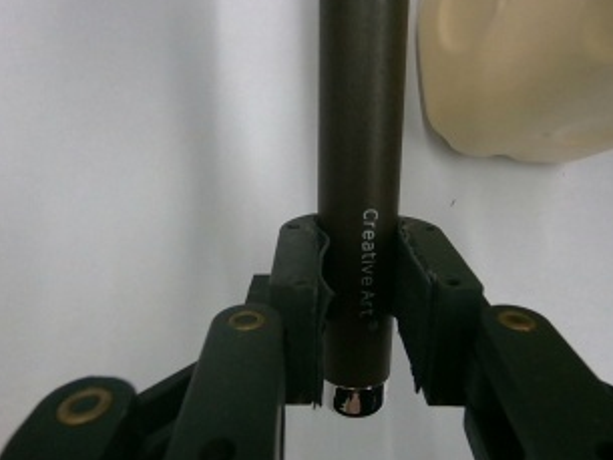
Query: Give the depth of the point at (87, 17) relative to the camera.
Result: 14.8cm
Query: Which object, the point at (382, 346) or the point at (445, 37), has more distance to the camera?
Result: The point at (445, 37)
Query: What is the distance between the camera and the point at (521, 139)?
Result: 14.6cm
Query: Please tell me the depth of the point at (423, 368) as seen from the camera.
Result: 7.6cm
Query: Could you check which is nearer to the camera, the point at (372, 234) or the point at (17, 67)?
Result: The point at (372, 234)
